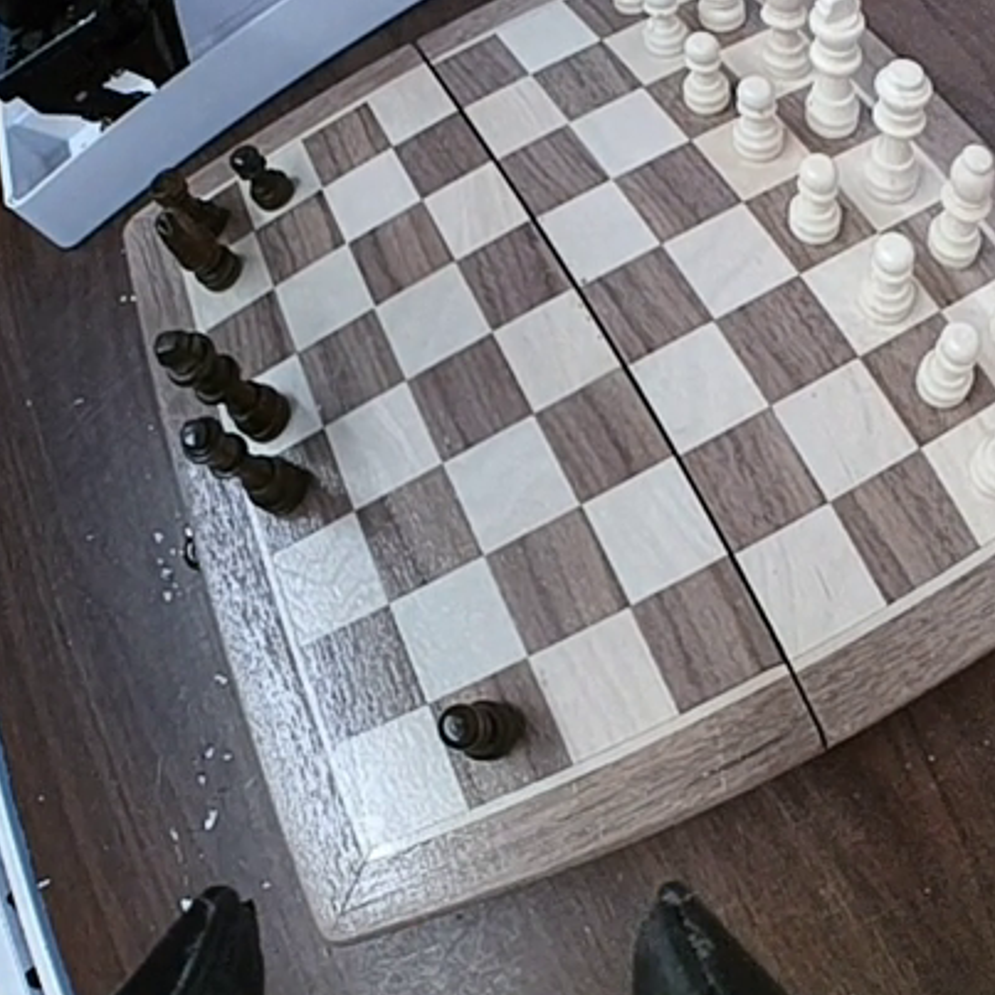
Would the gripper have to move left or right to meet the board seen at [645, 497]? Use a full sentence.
Horizontally, the board is offset from the gripper to the right.
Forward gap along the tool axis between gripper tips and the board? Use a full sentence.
Along the tool axis, the board sits beyond the tool tip by 13.3 cm.
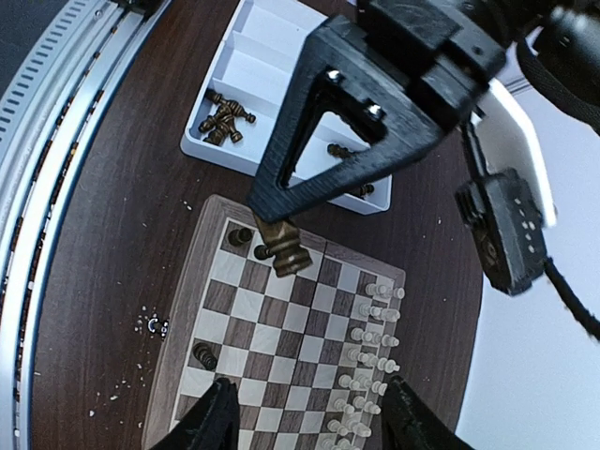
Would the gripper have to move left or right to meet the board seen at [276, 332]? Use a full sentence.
Horizontally, the board is offset from the gripper to the left.
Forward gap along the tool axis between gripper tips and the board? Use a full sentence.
Along the tool axis, the board sits beyond the tool tip by 18.9 cm.
